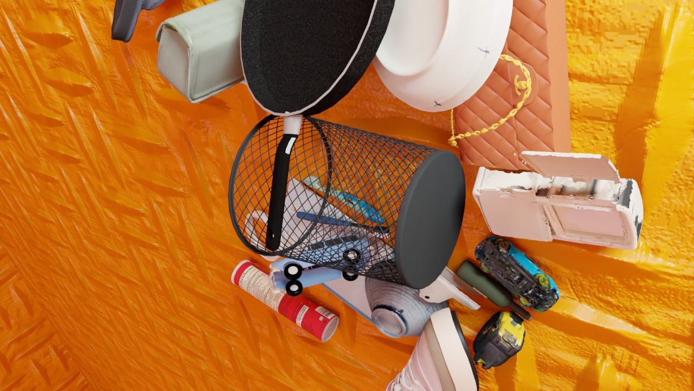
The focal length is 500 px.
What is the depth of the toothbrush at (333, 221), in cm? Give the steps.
Edges: (296, 213), (389, 234)
Real size across the line of sight ≈ 13.8 cm
Size in the image = √((389 - 296)² + (234 - 213)²) = 95 px
Distance from the camera = focal length · real size / size in the image = 500 · 13.8 / 95 = 72.6 cm
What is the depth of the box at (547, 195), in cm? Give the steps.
Edges: (472, 192), (643, 209)
Real size across the line of sight ≈ 15.6 cm
Size in the image = √((643 - 472)² + (209 - 192)²) = 172 px
Distance from the camera = focal length · real size / size in the image = 500 · 15.6 / 172 = 45.3 cm
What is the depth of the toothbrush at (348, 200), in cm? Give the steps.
Edges: (306, 177), (384, 221)
Real size across the line of sight ≈ 12.8 cm
Size in the image = √((384 - 306)² + (221 - 177)²) = 90 px
Distance from the camera = focal length · real size / size in the image = 500 · 12.8 / 90 = 71.1 cm
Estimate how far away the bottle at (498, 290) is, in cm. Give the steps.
Edges: (459, 265), (531, 319)
Real size across the line of sight ≈ 11.2 cm
Size in the image = √((531 - 459)² + (319 - 265)²) = 90 px
Distance from the camera = focal length · real size / size in the image = 500 · 11.2 / 90 = 62.2 cm
